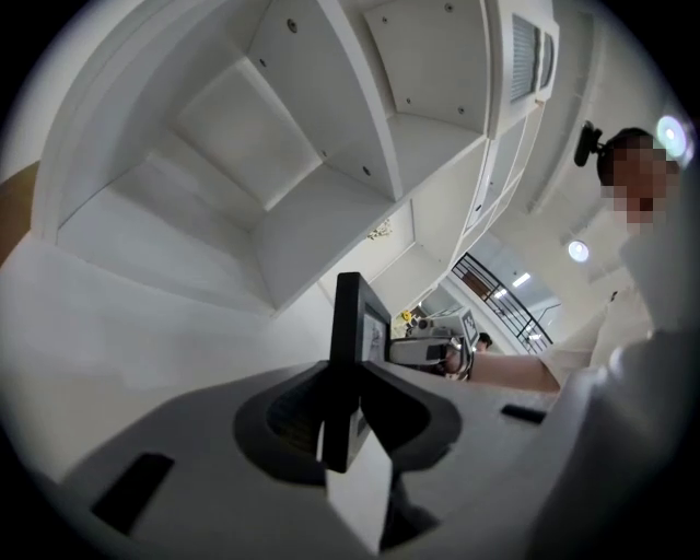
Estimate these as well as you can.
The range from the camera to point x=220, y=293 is 0.167 m.
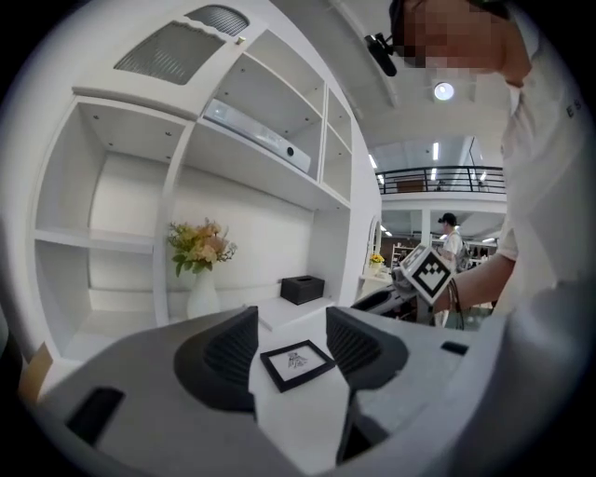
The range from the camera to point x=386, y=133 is 3.560 m.
